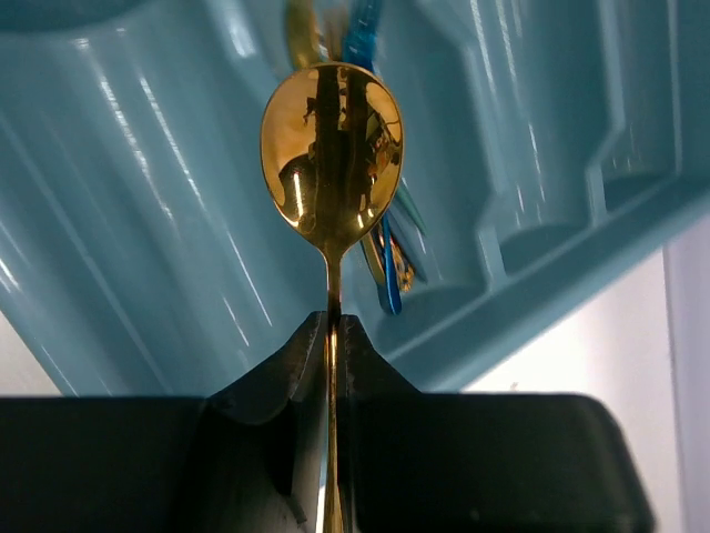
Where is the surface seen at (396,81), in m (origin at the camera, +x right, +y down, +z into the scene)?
(0.031, -0.129, 0.290)

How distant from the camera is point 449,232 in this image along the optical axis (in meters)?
0.325

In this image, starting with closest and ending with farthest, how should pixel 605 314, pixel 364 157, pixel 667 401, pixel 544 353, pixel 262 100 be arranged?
pixel 364 157, pixel 262 100, pixel 544 353, pixel 605 314, pixel 667 401

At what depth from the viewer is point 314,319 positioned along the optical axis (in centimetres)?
13.4

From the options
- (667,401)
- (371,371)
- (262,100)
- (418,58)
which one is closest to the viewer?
(371,371)

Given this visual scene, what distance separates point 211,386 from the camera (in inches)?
11.26

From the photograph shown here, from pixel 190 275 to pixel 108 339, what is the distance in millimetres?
60

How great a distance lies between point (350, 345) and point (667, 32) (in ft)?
1.400

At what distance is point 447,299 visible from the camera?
0.338 metres

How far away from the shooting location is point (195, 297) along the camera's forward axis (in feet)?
0.898

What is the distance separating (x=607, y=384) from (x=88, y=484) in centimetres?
60.9

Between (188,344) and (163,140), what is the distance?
12.5 cm

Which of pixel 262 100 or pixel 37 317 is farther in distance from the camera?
pixel 37 317

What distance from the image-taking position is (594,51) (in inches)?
11.89

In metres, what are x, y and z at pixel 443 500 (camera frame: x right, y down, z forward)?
(0.006, 0.015, 0.029)

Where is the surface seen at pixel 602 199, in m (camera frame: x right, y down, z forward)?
(0.210, -0.062, 0.358)

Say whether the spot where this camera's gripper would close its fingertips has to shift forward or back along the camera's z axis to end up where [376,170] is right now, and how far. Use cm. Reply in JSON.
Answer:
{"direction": "back", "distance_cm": 2.2}

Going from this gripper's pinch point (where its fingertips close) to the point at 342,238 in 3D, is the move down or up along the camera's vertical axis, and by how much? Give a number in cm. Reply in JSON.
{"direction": "up", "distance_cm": 2.7}

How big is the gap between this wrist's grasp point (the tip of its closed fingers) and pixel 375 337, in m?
0.177

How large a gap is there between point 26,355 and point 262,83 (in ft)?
0.664

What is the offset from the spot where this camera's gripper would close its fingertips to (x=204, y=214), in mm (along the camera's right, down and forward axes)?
(-84, -53, 117)

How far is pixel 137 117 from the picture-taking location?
0.239m

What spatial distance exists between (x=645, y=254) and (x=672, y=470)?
0.514 m

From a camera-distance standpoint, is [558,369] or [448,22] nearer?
[448,22]

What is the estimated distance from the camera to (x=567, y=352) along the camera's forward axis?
47.6 cm

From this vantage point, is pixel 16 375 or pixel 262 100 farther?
pixel 16 375

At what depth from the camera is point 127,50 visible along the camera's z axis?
0.756 ft
